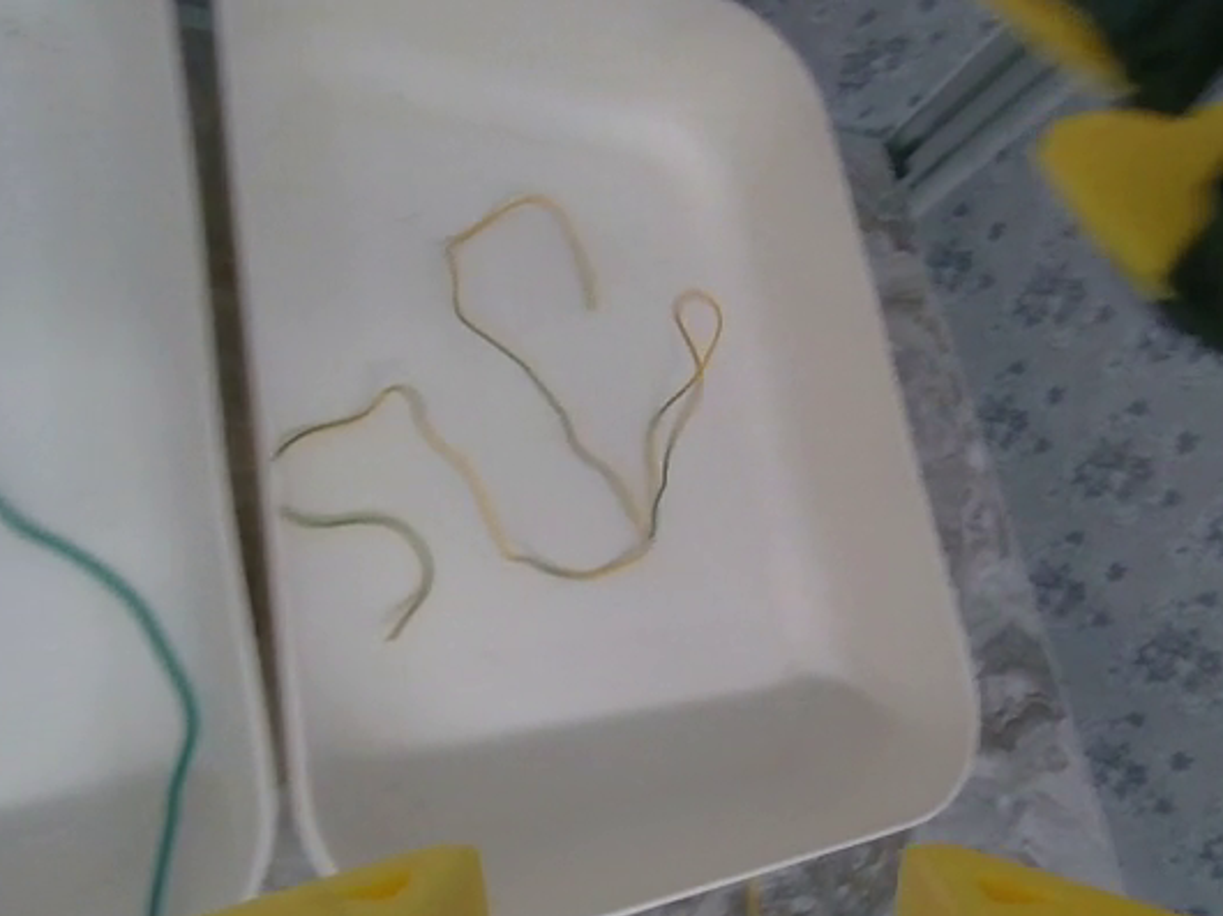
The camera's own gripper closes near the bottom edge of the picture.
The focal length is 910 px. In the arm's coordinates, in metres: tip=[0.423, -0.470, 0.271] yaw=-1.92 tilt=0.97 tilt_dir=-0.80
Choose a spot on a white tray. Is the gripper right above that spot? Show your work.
White tray: pixel (741, 704)
Spot straight below the gripper: (286, 912)
Offset right in the image: about 0.172 m
Offset up in the image: about 0.087 m
Image right, in the arm's axes = (cos(yaw), sin(yaw)) = (cos(-1.92), sin(-1.92)) = (-0.342, -0.940)
Image up, in the arm's axes = (-sin(yaw), cos(yaw)) = (0.940, -0.342)
Move = offset right * image right + offset up * image up = 0.172 * (-0.342, -0.940) + 0.087 * (0.940, -0.342) = (0.023, -0.191) m
Target = tip + move = (0.423, -0.470) + (0.023, -0.191) = (0.446, -0.661) m
Distance to move = sqrt(0.023^2 + (-0.191)^2) = 0.192 m
Lined up (within 0.02 m)? 0.192 >= 0.02, so no
